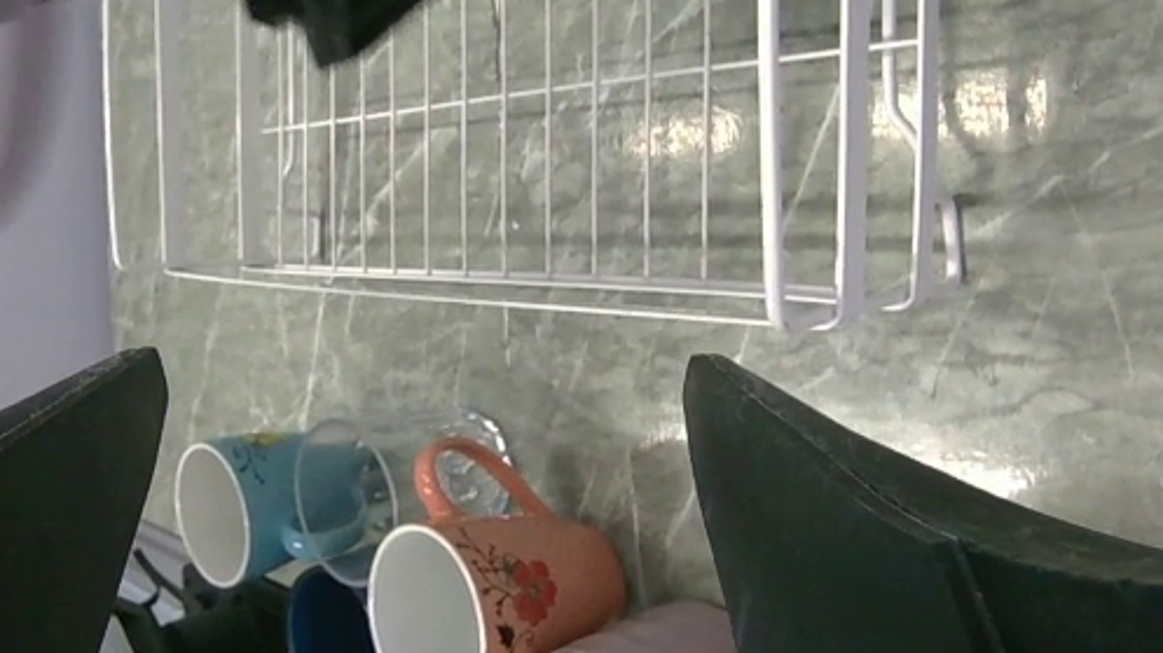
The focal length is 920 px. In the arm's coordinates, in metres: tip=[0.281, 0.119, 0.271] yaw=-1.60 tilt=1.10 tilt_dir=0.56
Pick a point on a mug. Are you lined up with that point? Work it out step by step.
Mug: pixel (476, 597)
Spot straight below the gripper: (983, 292)
Error right in the image: about -0.145 m
Error up in the image: about -0.125 m
Image right, in the arm's axes = (cos(yaw), sin(yaw)) = (cos(-1.60), sin(-1.60)) = (-0.029, -1.000)
Image up, in the arm's axes = (-sin(yaw), cos(yaw)) = (1.000, -0.029)
Move = error right * image right + error up * image up = -0.145 * (-0.029, -1.000) + (-0.125) * (1.000, -0.029) = (-0.121, 0.149) m
Target = tip + move = (0.281, 0.119) + (-0.121, 0.149) = (0.160, 0.268) m
Length of the move = sqrt((-0.121)^2 + 0.149^2) = 0.192 m
Lined up (within 0.02 m)? 0.192 >= 0.02, so no
